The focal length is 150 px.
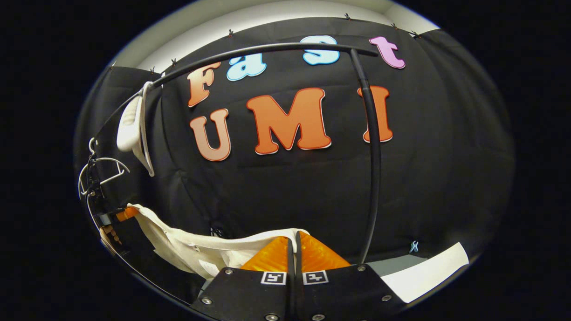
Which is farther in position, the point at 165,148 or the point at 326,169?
the point at 165,148

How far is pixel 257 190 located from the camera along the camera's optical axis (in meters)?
0.868

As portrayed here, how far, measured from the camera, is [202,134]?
84.3 cm

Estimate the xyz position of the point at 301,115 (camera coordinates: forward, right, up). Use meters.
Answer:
(0.668, 0.076, 0.242)

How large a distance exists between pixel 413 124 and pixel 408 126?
0.143 ft

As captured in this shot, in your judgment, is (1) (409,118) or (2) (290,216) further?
(2) (290,216)

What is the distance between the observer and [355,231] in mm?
817

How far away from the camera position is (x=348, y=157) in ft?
2.249

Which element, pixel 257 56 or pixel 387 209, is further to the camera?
pixel 387 209

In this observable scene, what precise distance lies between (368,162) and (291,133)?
420 millimetres

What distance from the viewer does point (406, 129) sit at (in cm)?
57.4

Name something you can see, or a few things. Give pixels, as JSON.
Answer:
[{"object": "black rail", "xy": [271, 47]}]

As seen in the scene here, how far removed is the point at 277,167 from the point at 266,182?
0.127 metres

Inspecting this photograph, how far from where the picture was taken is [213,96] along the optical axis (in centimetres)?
75.3

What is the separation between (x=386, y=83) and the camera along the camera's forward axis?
52.6 centimetres

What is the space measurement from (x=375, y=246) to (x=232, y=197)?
1.214 meters

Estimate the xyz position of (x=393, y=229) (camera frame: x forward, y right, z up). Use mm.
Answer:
(770, 794, -584)

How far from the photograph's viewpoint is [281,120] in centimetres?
69.6
